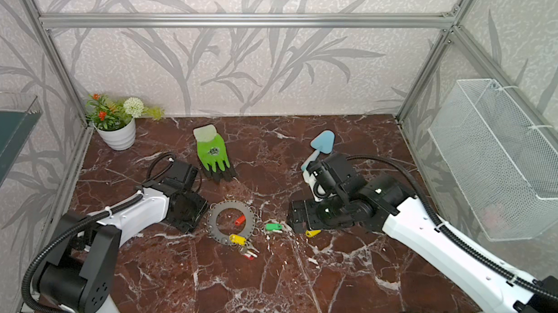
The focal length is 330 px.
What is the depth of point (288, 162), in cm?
110.7
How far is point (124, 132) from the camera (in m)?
1.062
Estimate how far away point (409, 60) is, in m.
1.095
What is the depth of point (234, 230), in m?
0.950
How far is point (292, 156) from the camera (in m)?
1.120
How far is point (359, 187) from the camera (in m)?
0.590
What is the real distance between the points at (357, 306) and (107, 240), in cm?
65.5
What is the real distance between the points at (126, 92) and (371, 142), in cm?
88.0
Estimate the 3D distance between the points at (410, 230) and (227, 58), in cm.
77.5
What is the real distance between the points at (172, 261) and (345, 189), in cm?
52.6
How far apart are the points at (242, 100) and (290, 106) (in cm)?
18.3
